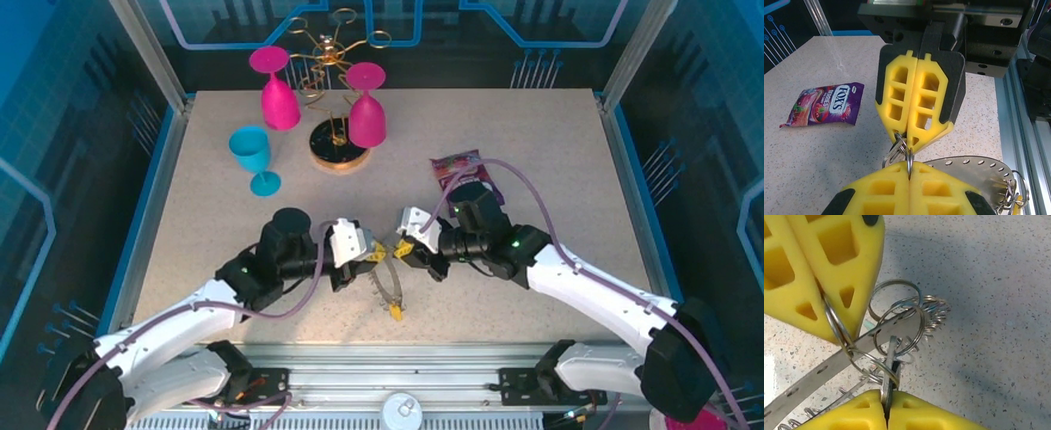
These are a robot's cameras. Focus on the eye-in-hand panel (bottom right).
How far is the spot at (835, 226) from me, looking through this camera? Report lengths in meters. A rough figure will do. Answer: 0.07 m
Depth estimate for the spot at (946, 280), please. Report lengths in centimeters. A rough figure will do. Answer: 34 cm
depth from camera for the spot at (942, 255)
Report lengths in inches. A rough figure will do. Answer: 14 in
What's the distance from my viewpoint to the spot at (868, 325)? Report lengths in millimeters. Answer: 299 mm
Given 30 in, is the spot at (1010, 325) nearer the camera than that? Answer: Yes
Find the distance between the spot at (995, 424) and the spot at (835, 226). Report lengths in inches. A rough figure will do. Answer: 10 in
